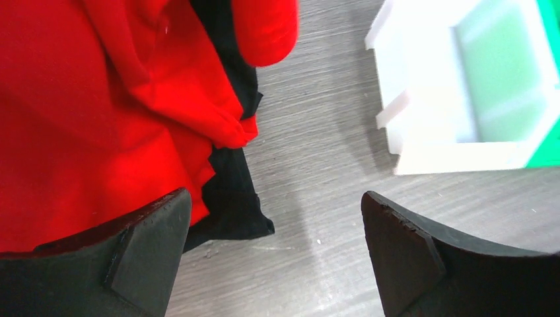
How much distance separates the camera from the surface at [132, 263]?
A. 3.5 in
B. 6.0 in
A. 3.5 in
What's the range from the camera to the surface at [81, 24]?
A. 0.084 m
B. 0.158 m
A. 0.084 m
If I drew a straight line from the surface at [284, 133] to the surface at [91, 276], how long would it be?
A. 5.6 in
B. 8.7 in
B. 8.7 in
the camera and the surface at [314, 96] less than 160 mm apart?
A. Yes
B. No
B. No
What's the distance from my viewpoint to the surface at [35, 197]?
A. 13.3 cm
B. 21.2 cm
A. 13.3 cm
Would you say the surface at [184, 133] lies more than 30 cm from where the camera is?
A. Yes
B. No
B. No
